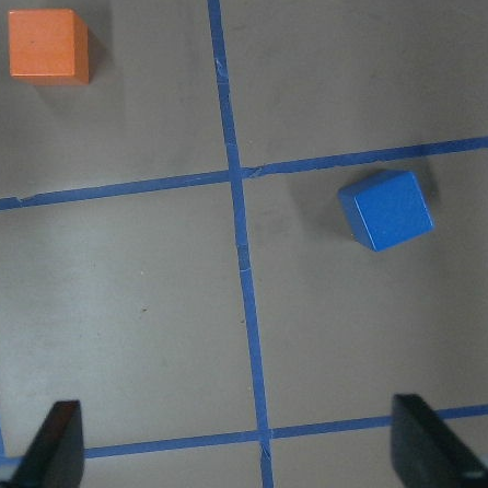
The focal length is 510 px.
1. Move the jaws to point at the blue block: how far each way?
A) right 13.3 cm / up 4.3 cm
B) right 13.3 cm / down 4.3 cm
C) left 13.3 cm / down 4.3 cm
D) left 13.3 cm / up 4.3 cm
A
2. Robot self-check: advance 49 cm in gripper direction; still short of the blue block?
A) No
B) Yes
A
